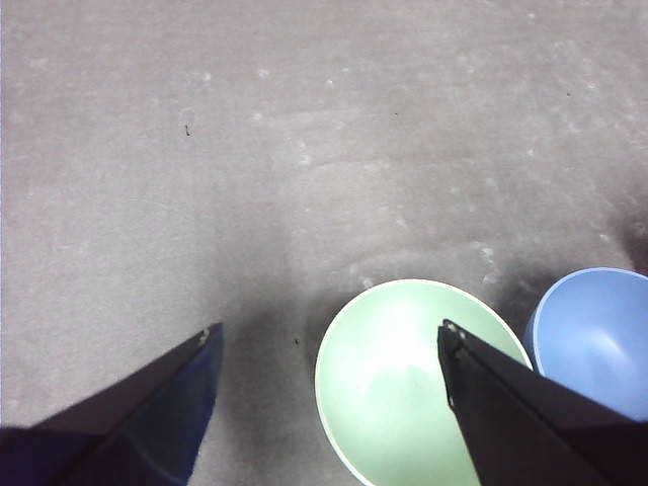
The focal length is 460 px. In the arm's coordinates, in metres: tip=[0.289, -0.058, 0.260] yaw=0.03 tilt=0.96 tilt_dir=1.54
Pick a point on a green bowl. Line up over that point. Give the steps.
Green bowl: pixel (388, 419)
Going straight down, the gripper lands at: (308, 474)
Offset right in the picture ≈ 0.059 m
Offset up in the picture ≈ 0.036 m
Picture right, in the arm's axes = (cos(yaw), sin(yaw)) = (cos(0.03), sin(0.03)) = (1.000, 0.030)
Picture up, in the arm's axes = (-sin(yaw), cos(yaw)) = (-0.030, 1.000)
Move = offset right × picture right + offset up × picture up = 0.059 × (1.000, 0.030) + 0.036 × (-0.030, 1.000) = (0.058, 0.038) m
New position = tip + move = (0.289, -0.058) + (0.058, 0.038) = (0.347, -0.020) m
Length of the move = √(0.058² + 0.038²) = 0.069 m
Lined up before moving (within 0.02 m)? 0.069 ≥ 0.02, so no
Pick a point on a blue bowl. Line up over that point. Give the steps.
Blue bowl: pixel (585, 338)
Going straight down, the gripper lands at: (308, 474)
Offset right in the picture ≈ 0.237 m
Offset up in the picture ≈ 0.105 m
Picture right, in the arm's axes = (cos(yaw), sin(yaw)) = (cos(0.03), sin(0.03)) = (1.000, 0.030)
Picture up, in the arm's axes = (-sin(yaw), cos(yaw)) = (-0.030, 1.000)
Move = offset right × picture right + offset up × picture up = 0.237 × (1.000, 0.030) + 0.105 × (-0.030, 1.000) = (0.234, 0.112) m
New position = tip + move = (0.289, -0.058) + (0.234, 0.112) = (0.523, 0.054) m
Length of the move = √(0.234² + 0.112²) = 0.259 m
Lined up before moving (within 0.02 m)? 0.259 ≥ 0.02, so no
